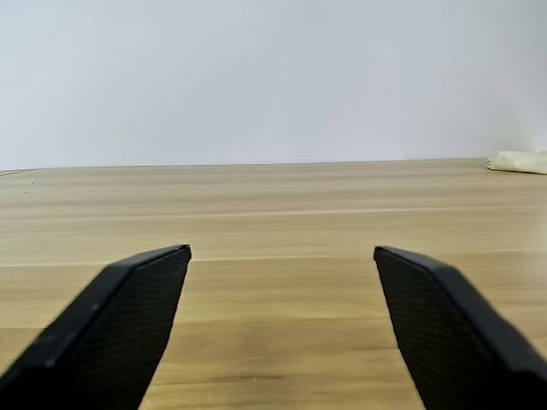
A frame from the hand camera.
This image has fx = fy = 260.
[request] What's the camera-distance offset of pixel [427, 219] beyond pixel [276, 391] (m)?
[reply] about 0.193 metres
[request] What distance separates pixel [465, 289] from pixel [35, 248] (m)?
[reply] about 0.381 metres
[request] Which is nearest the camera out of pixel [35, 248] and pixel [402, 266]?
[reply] pixel [402, 266]
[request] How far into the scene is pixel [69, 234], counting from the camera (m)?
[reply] about 0.314 metres
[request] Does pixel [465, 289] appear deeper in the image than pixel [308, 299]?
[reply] no
